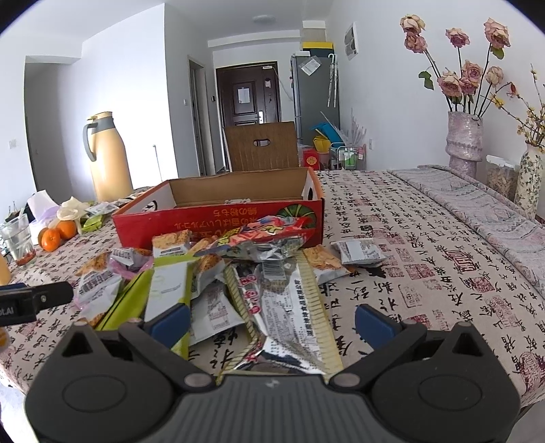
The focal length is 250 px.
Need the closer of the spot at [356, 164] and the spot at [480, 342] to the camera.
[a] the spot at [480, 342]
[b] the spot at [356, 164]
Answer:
a
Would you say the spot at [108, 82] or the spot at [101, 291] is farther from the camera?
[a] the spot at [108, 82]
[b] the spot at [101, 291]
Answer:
a
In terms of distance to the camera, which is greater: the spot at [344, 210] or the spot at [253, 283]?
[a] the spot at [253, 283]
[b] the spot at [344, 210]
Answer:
b
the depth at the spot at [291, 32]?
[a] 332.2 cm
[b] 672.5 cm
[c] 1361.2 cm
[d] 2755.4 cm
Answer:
a
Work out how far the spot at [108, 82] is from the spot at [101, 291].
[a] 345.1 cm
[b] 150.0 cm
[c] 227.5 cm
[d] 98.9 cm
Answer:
a
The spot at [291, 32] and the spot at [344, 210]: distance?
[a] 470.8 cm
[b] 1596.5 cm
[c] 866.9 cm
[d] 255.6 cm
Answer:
a
